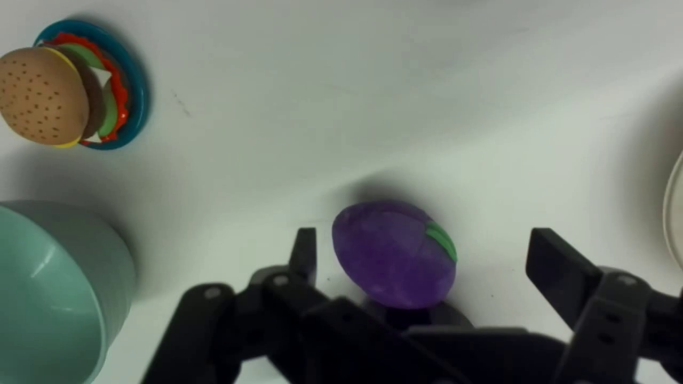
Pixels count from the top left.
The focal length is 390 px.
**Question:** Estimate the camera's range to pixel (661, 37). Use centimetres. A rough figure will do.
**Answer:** 23

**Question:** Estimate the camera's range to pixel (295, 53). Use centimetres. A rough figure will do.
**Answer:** 28

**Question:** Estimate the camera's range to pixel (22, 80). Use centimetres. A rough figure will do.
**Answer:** 24

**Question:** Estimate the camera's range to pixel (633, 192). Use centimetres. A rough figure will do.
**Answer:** 26

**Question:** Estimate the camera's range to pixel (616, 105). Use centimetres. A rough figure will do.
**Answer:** 25

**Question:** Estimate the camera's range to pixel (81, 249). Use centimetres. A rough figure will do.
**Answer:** 27

